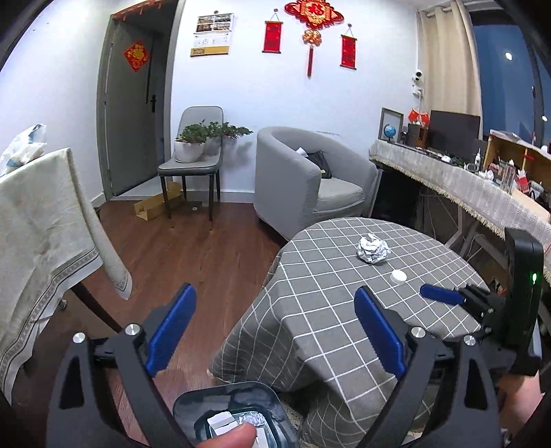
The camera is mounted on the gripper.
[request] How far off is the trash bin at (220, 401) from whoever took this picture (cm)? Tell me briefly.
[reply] Maybe 38.8 cm.
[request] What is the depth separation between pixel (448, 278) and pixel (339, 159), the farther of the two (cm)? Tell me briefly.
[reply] That's about 109.3 cm.
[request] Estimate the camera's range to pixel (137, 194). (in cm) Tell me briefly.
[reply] Estimated at 183.6 cm.
